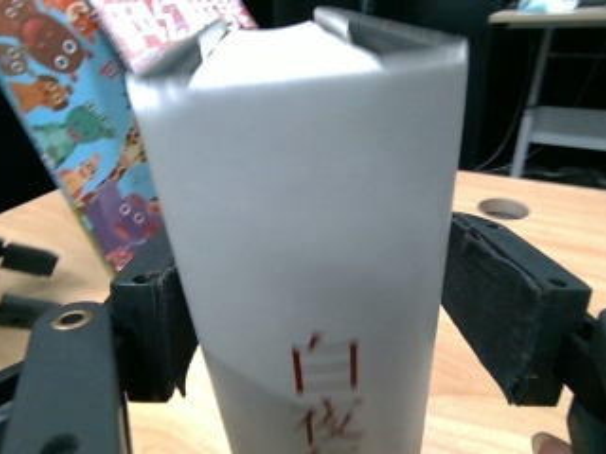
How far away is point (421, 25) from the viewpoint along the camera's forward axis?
1.743 metres

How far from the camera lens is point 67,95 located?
32.5 cm

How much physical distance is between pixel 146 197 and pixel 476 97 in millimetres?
1472

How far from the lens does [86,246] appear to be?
428mm

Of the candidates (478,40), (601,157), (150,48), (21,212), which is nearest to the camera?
(150,48)

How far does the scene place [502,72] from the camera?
1.602 meters

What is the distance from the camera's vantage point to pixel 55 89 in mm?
318

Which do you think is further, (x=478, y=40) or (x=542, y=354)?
(x=478, y=40)

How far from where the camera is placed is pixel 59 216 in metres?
0.497

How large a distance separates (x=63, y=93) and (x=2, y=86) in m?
0.041

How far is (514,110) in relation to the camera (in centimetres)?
182.1

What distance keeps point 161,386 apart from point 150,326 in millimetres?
13

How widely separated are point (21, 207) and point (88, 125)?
0.273 metres

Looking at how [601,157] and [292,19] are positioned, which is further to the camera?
[601,157]

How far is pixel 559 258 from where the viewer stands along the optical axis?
0.360 metres

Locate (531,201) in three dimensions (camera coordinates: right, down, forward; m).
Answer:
(0.248, -0.028, 0.451)

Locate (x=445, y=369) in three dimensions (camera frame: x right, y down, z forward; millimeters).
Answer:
(92, 92, 267)
